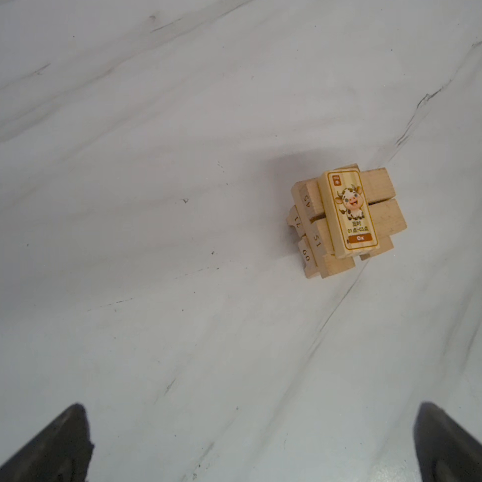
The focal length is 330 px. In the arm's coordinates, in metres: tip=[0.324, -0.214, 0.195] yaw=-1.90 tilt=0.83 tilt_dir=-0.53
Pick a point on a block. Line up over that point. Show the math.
Block: at (339, 184)
Going straight down, the gripper lands at: (198, 386)
Offset right in the picture ≈ 0.089 m
Offset up in the picture ≈ 0.132 m
Picture right, in the arm's axes = (cos(yaw), sin(yaw)) = (cos(-1.90), sin(-1.90)) = (-0.323, -0.946)
Picture up, in the arm's axes = (-sin(yaw), cos(yaw)) = (0.946, -0.323)
Move = offset right × picture right + offset up × picture up = 0.089 × (-0.323, -0.946) + 0.132 × (0.946, -0.323) = (0.096, -0.127) m
Goal = tip + move = (0.324, -0.214) + (0.096, -0.127) = (0.420, -0.341) m
Distance to move = √(0.096² + (-0.127)²) = 0.159 m
Lined up before the move (within 0.02 m)? 0.159 ≥ 0.02, so no
